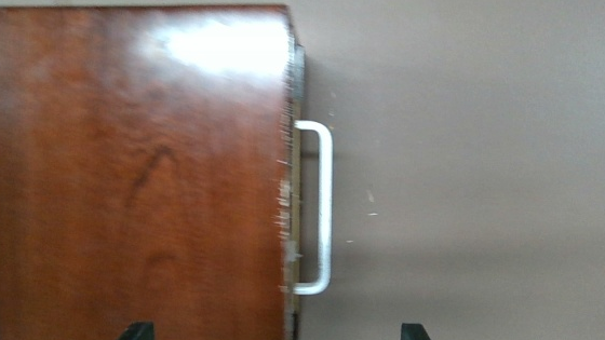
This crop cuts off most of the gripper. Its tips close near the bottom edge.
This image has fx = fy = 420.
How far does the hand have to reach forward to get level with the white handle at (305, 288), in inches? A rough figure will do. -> It's 10 inches.
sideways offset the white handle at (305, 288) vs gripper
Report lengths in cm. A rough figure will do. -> 1 centimetre right.
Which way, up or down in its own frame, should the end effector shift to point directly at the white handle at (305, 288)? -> Move the gripper down.
